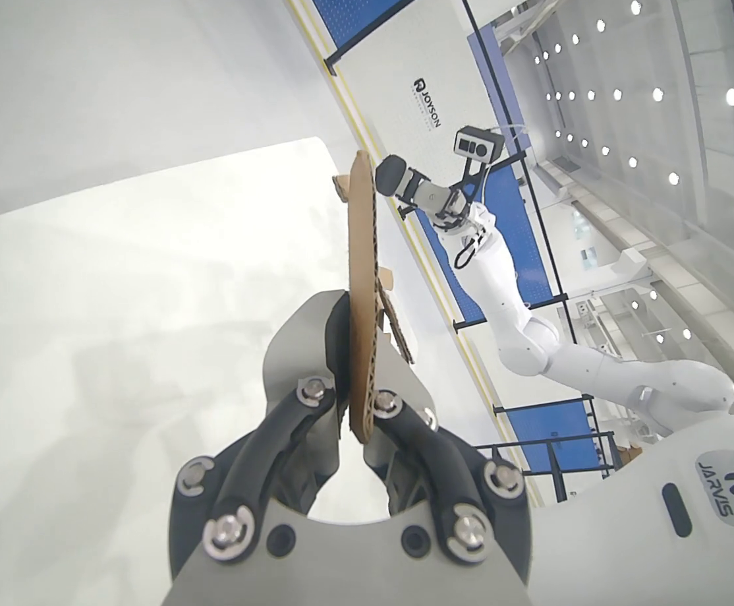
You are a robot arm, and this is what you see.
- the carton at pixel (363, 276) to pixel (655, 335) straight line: 6.75 meters
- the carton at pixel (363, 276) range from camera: 0.11 meters
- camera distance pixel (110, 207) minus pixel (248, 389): -0.08 meters
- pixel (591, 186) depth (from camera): 5.86 meters
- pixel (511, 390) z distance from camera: 3.87 meters
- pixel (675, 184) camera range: 4.45 meters
